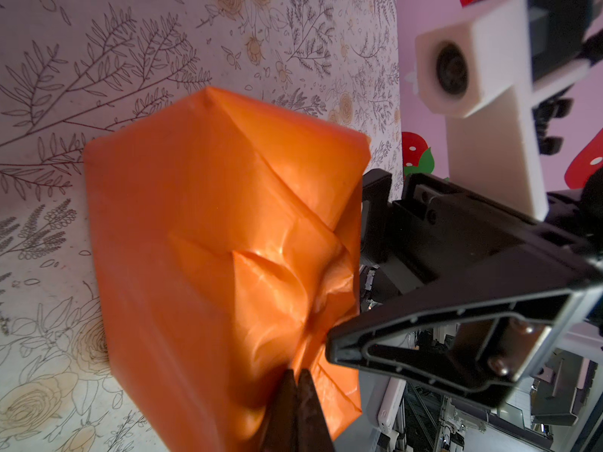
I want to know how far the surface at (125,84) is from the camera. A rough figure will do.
About 15 cm.
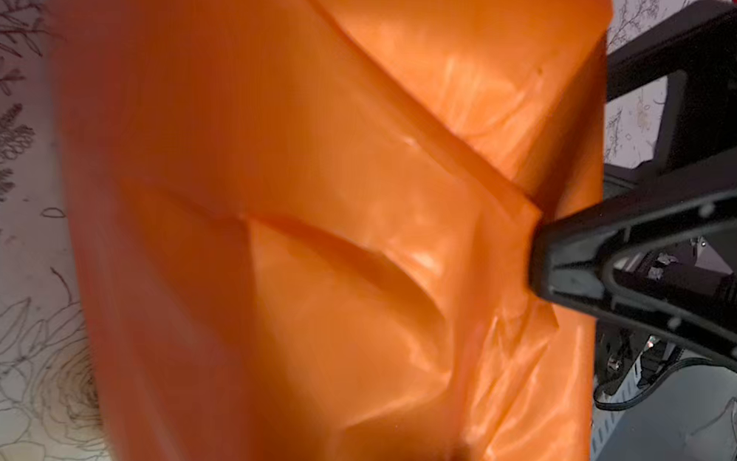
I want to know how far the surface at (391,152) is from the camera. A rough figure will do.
About 7 cm.
